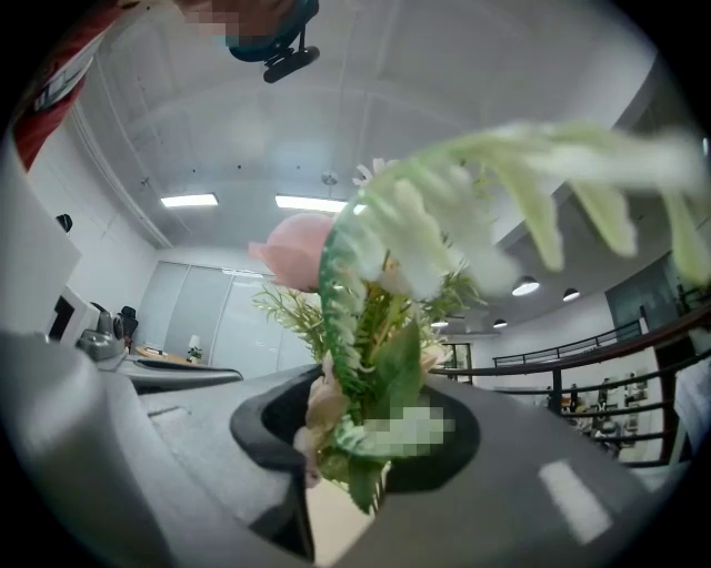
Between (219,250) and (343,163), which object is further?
(219,250)

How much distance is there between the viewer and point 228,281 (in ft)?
8.373

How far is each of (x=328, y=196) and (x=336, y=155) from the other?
70.6 cm

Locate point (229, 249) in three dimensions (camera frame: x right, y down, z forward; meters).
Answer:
(-2.501, -0.667, 2.804)

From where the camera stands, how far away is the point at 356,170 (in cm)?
234.9

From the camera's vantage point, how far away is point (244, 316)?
2.378m

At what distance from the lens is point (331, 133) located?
1.857 meters

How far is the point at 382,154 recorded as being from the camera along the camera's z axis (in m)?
2.114

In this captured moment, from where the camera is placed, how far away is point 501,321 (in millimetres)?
4939

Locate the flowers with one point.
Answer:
(371,332)

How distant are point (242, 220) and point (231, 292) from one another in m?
1.454

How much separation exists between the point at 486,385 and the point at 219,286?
385.31 inches

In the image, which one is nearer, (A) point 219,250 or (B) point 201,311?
(B) point 201,311

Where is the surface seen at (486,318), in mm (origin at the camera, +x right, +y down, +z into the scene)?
(4663, 1303, 5080)

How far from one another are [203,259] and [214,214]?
929 millimetres

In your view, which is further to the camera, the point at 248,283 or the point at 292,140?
the point at 248,283

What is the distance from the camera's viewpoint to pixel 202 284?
243.1 centimetres

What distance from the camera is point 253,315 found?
7.937 feet
